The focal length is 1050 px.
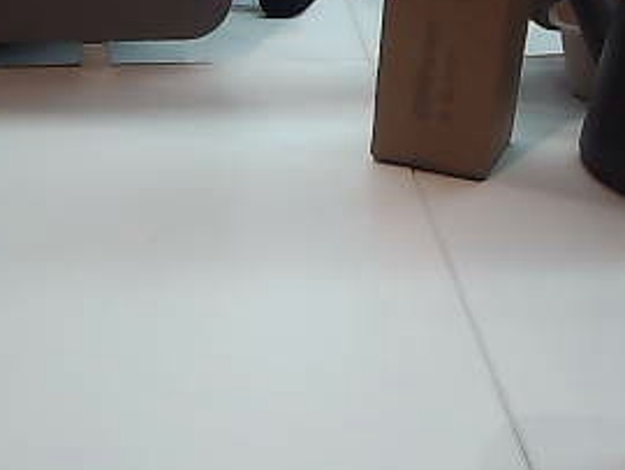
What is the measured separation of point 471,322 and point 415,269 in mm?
54

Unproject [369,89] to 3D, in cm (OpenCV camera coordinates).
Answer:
(4.1, -10.6, 77.4)

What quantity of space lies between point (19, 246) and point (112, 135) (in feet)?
0.534

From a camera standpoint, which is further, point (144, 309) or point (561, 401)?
point (144, 309)

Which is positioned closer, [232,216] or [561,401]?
[561,401]

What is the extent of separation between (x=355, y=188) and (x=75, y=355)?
0.739 ft

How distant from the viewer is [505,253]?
53.5cm

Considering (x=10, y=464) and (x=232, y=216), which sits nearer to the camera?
(x=10, y=464)

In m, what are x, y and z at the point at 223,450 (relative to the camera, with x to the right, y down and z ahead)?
(-0.033, 0.079, 0.383)

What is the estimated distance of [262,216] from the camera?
56.8 centimetres

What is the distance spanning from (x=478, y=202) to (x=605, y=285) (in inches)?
4.13

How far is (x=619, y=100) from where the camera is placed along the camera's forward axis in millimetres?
596

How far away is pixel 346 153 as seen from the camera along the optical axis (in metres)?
0.656

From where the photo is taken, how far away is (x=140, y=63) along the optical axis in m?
0.818

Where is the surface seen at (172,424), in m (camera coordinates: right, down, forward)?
(-0.053, 0.072, 0.395)

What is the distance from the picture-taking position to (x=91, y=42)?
780 mm

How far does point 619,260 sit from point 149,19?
40.3cm

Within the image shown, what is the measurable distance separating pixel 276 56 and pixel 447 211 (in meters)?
0.313

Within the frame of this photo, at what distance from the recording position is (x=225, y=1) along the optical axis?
0.777 m

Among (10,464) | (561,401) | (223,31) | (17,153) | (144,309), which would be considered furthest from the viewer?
(223,31)

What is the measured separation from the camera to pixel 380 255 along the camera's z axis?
0.528 m

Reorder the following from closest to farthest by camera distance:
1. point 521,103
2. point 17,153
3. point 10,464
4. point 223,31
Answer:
point 10,464 < point 17,153 < point 521,103 < point 223,31

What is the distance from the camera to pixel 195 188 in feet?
1.973
